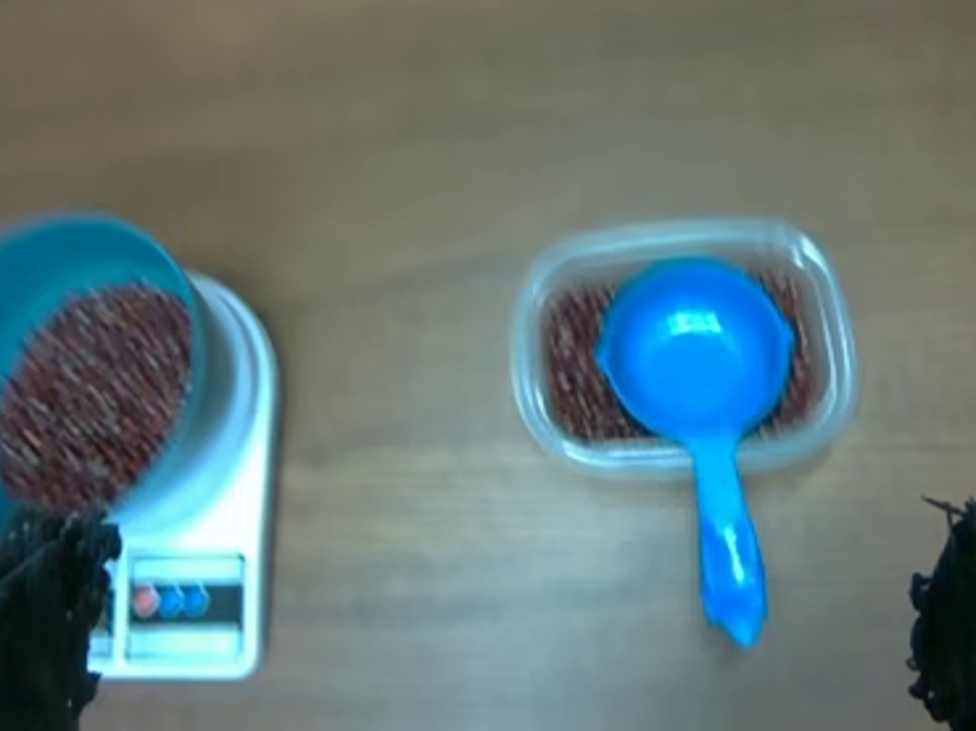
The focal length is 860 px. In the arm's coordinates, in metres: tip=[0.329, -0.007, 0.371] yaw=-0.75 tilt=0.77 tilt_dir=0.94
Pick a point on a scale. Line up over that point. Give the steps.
Scale: at (180, 629)
Where the gripper would land: (610, 557)
Gap right in the picture ≈ -0.229 m
Gap up in the picture ≈ -0.039 m
Picture right, in the arm's axes = (cos(yaw), sin(yaw)) = (cos(-0.75), sin(-0.75)) = (0.732, -0.682)
Picture up, in the arm's axes = (-sin(yaw), cos(yaw)) = (0.682, 0.732)
Move = gap right × picture right + gap up × picture up = -0.229 × (0.732, -0.682) + (-0.039) × (0.682, 0.732) = (-0.194, 0.128) m
New position = tip + move = (0.329, -0.007) + (-0.194, 0.128) = (0.135, 0.121) m
Length of the move = √((-0.194)² + 0.128²) = 0.232 m
Lined up before the move (within 0.02 m)? 0.232 ≥ 0.02, so no
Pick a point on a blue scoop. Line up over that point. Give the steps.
Blue scoop: at (697, 333)
Where the gripper would land: (610, 557)
Gap right in the picture ≈ 0.049 m
Gap up in the picture ≈ 0.111 m
Picture right, in the arm's axes = (cos(yaw), sin(yaw)) = (cos(-0.75), sin(-0.75)) = (0.732, -0.682)
Picture up, in the arm's axes = (-sin(yaw), cos(yaw)) = (0.682, 0.732)
Move = gap right × picture right + gap up × picture up = 0.049 × (0.732, -0.682) + 0.111 × (0.682, 0.732) = (0.112, 0.048) m
New position = tip + move = (0.329, -0.007) + (0.112, 0.048) = (0.441, 0.041) m
Length of the move = √(0.112² + 0.048²) = 0.122 m
Lined up before the move (within 0.02 m)? 0.122 ≥ 0.02, so no
